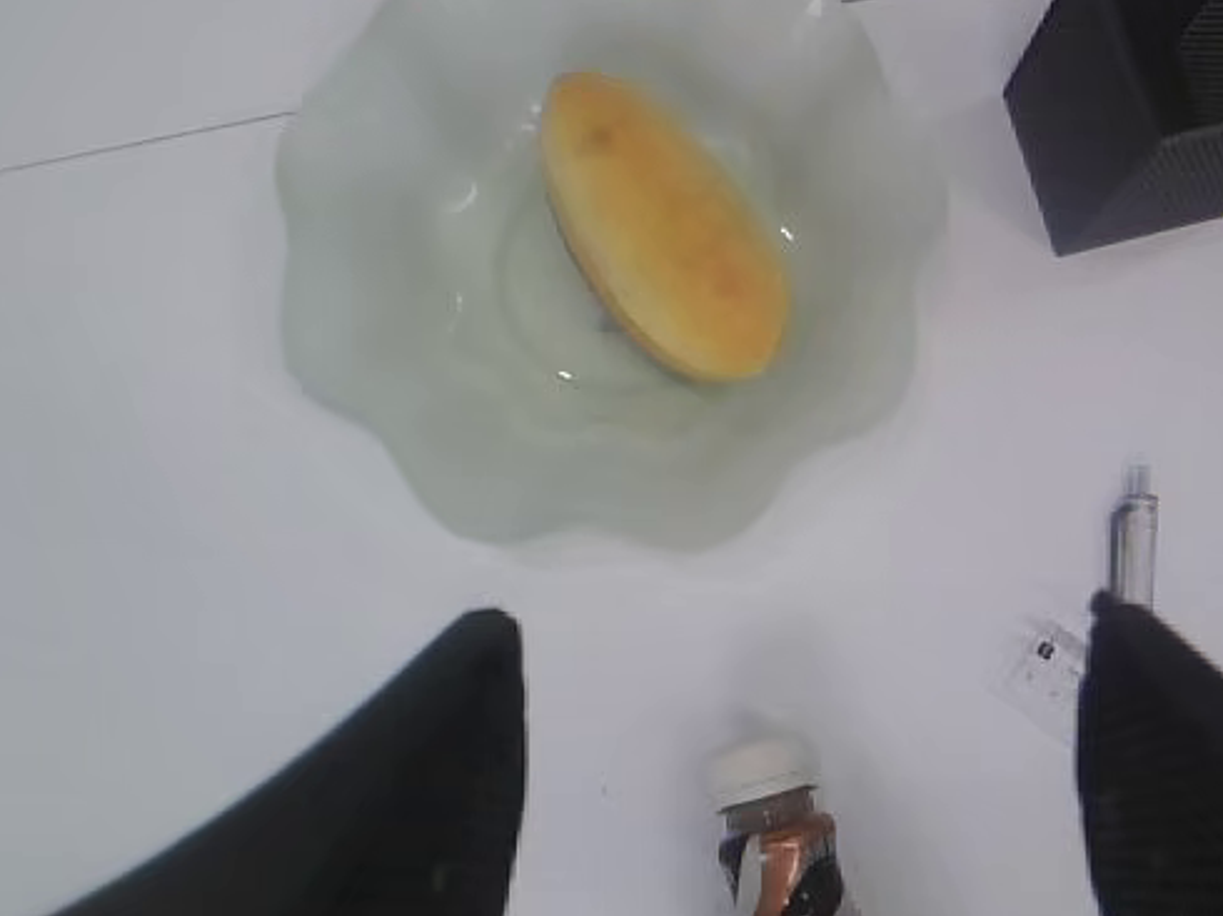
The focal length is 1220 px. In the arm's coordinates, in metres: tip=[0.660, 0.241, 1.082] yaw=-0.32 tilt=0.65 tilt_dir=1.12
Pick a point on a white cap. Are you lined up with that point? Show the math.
White cap: pixel (767, 767)
Going straight down, the gripper lands at: (703, 711)
Gap right in the image ≈ 0.019 m
Gap up in the image ≈ -0.017 m
Image right, in the arm's axes = (cos(yaw), sin(yaw)) = (cos(-0.32), sin(-0.32)) = (0.949, -0.315)
Image up, in the arm's axes = (-sin(yaw), cos(yaw)) = (0.315, 0.949)
Move = gap right × image right + gap up × image up = 0.019 × (0.949, -0.315) + (-0.017) × (0.315, 0.949) = (0.013, -0.022) m
Target = tip + move = (0.660, 0.241) + (0.013, -0.022) = (0.673, 0.219) m
Length of the move = √(0.013² + (-0.022)²) = 0.026 m
Lined up (within 0.02 m)? 0.026 ≥ 0.02, so no
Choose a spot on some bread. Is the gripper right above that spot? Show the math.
Bread: pixel (662, 230)
Going straight down, the gripper lands at: (703, 711)
Gap right in the image ≈ -0.019 m
Gap up in the image ≈ 0.147 m
Image right, in the arm's axes = (cos(yaw), sin(yaw)) = (cos(-0.32), sin(-0.32)) = (0.949, -0.315)
Image up, in the arm's axes = (-sin(yaw), cos(yaw)) = (0.315, 0.949)
Move = gap right × image right + gap up × image up = -0.019 × (0.949, -0.315) + 0.147 × (0.315, 0.949) = (0.028, 0.145) m
Target = tip + move = (0.660, 0.241) + (0.028, 0.145) = (0.688, 0.386) m
Length of the move = √(0.028² + 0.145²) = 0.148 m
Lined up (within 0.02 m)? 0.148 ≥ 0.02, so no
